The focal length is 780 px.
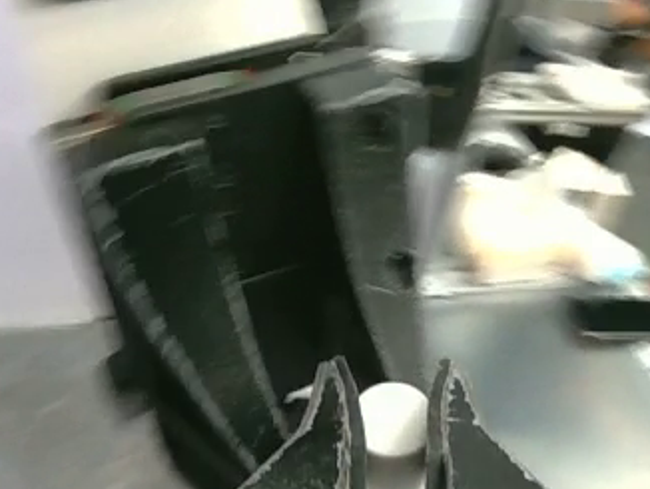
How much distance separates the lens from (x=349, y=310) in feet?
0.59

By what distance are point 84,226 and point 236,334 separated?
0.119ft

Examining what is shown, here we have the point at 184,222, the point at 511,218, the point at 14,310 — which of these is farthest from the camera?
the point at 511,218

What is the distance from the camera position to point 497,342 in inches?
34.10

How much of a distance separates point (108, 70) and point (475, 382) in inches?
27.61

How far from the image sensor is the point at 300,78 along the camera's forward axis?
0.544ft

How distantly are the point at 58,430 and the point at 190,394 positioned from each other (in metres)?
0.59

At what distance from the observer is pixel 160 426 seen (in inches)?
7.02

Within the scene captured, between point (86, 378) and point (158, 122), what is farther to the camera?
point (86, 378)

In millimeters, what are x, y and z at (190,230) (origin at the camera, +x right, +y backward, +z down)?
(-26, -155, -3)

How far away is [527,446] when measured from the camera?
739 millimetres

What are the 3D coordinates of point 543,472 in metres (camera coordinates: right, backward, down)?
(0.207, -0.714, 0.216)

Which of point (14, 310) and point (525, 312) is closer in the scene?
point (14, 310)

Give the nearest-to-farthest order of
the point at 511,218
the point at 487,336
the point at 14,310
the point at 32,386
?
the point at 32,386 → the point at 14,310 → the point at 487,336 → the point at 511,218

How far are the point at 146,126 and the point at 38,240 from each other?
0.67 m

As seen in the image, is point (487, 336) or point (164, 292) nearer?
point (164, 292)

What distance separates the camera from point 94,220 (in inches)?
5.79

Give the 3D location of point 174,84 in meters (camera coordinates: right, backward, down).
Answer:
(-0.030, -0.166, -0.032)

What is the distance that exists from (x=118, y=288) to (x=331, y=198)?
4.7cm

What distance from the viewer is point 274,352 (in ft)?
0.66

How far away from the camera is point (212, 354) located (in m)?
0.16

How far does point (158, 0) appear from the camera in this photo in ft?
0.51

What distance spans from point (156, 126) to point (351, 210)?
1.69 inches
